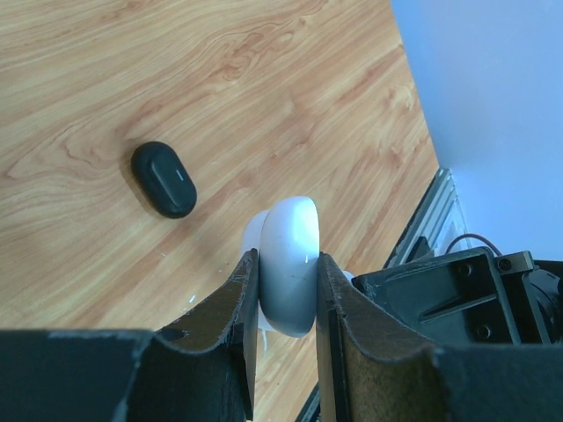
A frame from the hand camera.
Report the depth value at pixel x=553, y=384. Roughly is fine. 3 centimeters
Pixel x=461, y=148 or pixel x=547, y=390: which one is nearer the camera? pixel x=547, y=390
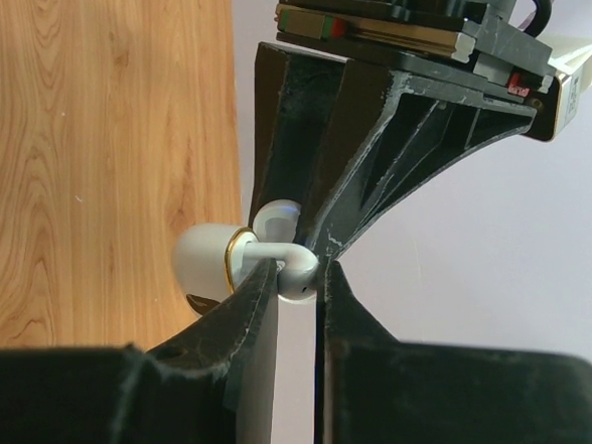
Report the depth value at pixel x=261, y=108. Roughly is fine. 16 centimeters
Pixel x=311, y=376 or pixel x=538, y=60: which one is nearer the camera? pixel x=538, y=60
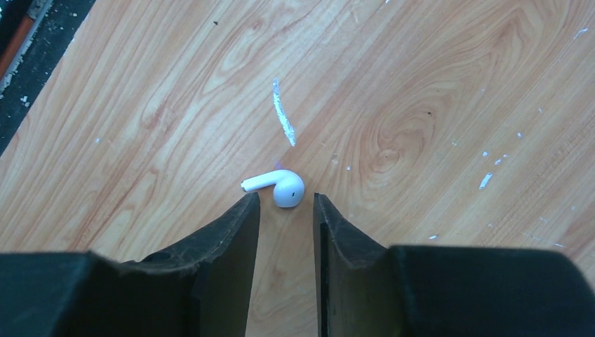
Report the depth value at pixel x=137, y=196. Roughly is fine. 16 centimeters
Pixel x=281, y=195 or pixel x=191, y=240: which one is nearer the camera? pixel x=191, y=240
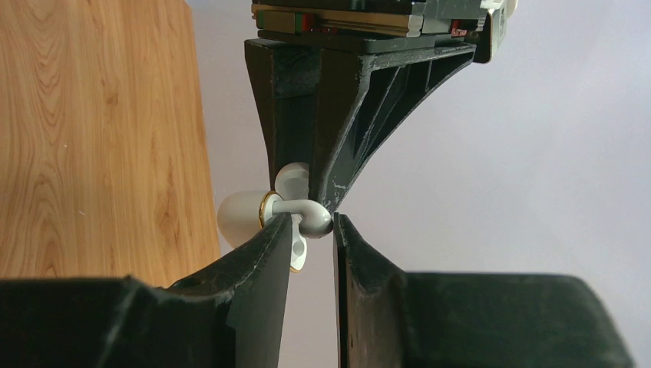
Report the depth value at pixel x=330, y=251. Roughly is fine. 57 centimeters
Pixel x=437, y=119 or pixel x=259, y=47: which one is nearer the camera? pixel x=259, y=47
